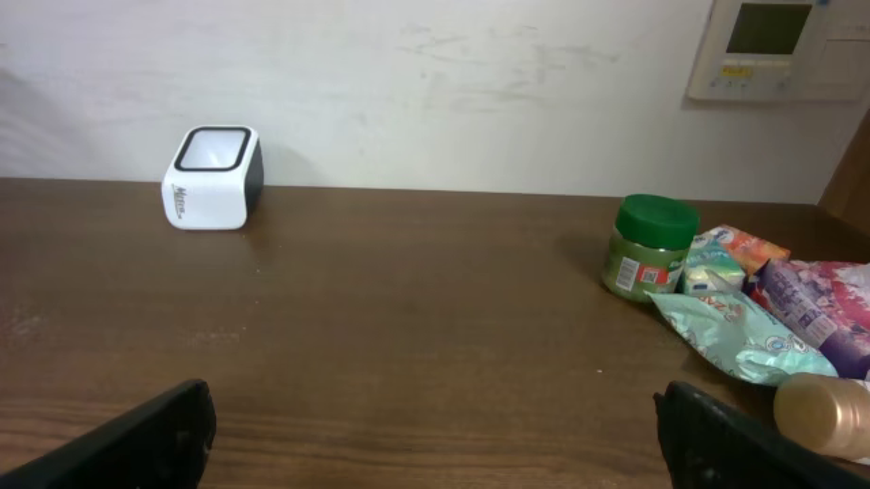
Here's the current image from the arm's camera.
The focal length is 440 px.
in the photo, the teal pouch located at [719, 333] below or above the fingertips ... Above.
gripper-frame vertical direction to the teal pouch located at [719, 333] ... Down.
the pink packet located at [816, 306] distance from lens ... 32.9 centimeters.
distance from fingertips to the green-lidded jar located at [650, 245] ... 34.3 centimeters.
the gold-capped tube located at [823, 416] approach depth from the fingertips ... 12.3 centimeters.
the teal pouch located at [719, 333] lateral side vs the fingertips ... Right.
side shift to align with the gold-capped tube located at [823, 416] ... 23.2 centimeters right.
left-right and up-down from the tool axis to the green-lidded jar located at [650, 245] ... 18.7 centimeters right, 8.8 centimeters down.
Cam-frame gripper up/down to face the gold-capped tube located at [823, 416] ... Down.
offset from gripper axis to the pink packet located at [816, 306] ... 28.9 centimeters right, 10.9 centimeters down.
